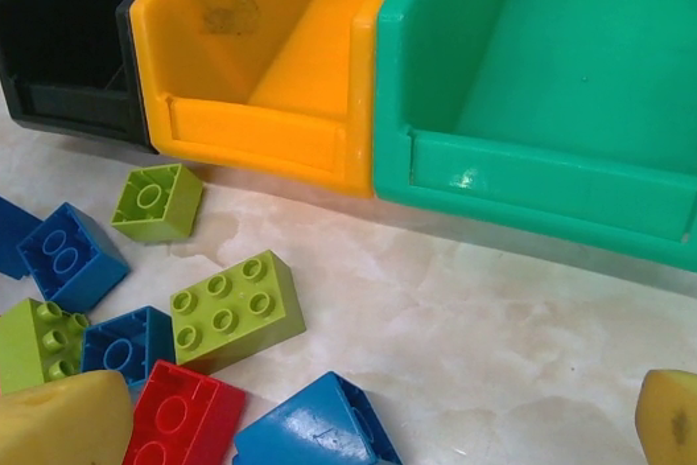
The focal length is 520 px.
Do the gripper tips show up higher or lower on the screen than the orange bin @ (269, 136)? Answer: Lower
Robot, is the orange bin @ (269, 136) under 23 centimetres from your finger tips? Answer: Yes
